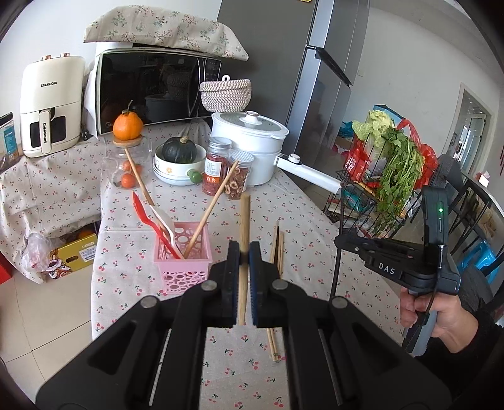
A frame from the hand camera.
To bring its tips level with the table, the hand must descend 20.2 cm.
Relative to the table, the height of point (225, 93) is 24.6 cm.
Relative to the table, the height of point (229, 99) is 23.0 cm.
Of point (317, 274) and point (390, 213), point (390, 213) is higher.
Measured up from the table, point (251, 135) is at 16.6 cm.
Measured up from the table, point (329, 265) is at 0.0 cm.
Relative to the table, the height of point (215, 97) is 22.9 cm.
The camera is 30.4 cm above the table.
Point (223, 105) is 20.7 cm above the table.
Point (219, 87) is 26.2 cm above the table.
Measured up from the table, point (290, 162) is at 10.5 cm.
